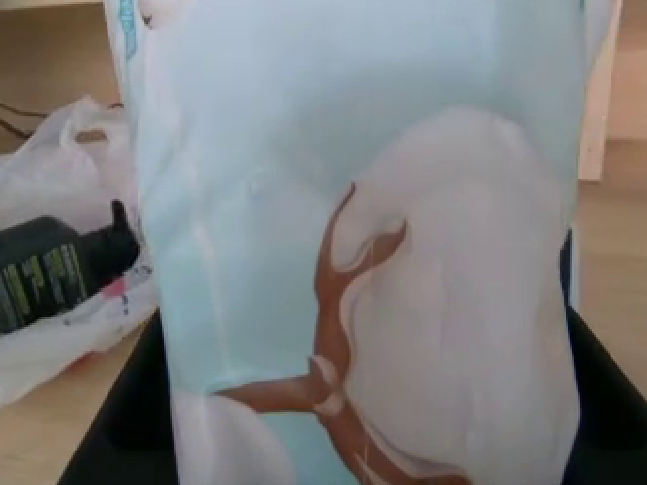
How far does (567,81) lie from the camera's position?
7.8cm

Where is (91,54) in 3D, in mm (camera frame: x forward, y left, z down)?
(769, 273, -221)

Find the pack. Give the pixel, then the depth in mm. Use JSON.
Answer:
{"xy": [359, 302], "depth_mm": 69}

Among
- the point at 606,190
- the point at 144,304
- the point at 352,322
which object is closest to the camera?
the point at 352,322

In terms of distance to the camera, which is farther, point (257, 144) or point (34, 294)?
point (34, 294)

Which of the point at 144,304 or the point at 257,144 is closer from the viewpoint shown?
the point at 257,144

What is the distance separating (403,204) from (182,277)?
2.7 cm

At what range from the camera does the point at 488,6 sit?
7.3 cm

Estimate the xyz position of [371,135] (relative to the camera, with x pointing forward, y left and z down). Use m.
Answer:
(0.071, -0.005, -0.011)

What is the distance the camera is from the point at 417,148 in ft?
0.230

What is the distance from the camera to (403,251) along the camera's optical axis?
0.228ft

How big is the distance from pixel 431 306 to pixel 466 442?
0.015 metres

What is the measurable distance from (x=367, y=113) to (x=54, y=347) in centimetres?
28.7

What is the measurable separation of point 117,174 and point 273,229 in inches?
19.05

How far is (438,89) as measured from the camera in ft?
0.232

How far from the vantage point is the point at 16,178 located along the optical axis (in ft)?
1.724

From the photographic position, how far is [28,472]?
28.0 centimetres

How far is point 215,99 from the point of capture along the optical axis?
74 mm
